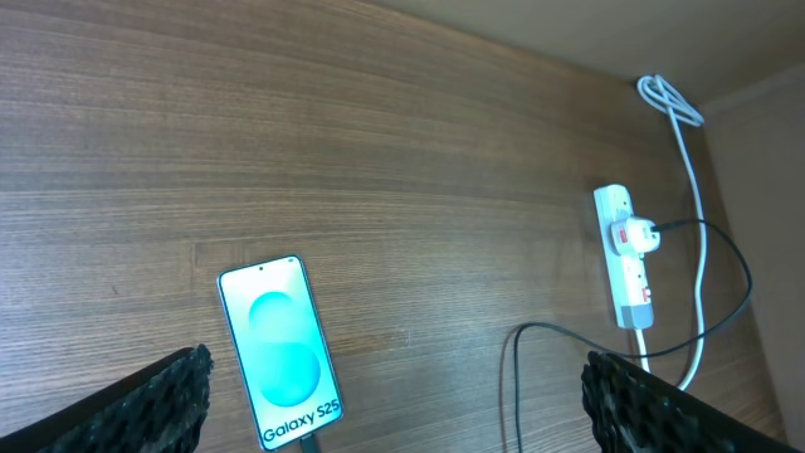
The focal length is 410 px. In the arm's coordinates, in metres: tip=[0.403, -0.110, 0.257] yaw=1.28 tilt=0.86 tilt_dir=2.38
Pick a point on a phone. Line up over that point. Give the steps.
Phone: at (279, 355)
Where the gripper would land: (241, 352)
Error right in the image ≈ 0.029 m
Error up in the image ≈ -0.002 m
Image right, in the arm's axes = (cos(yaw), sin(yaw)) = (cos(1.28), sin(1.28)) = (0.287, 0.958)
Image up, in the arm's axes = (-sin(yaw), cos(yaw)) = (-0.958, 0.287)
Move = error right × image right + error up × image up = 0.029 × (0.287, 0.958) + (-0.002) × (-0.958, 0.287) = (0.010, 0.027) m
Goal = tip + move = (0.403, -0.110) + (0.010, 0.027) = (0.413, -0.083) m
Distance to move = √(0.010² + 0.027²) = 0.029 m
Already lined up (within 0.02 m)? 0.029 ≥ 0.02, so no
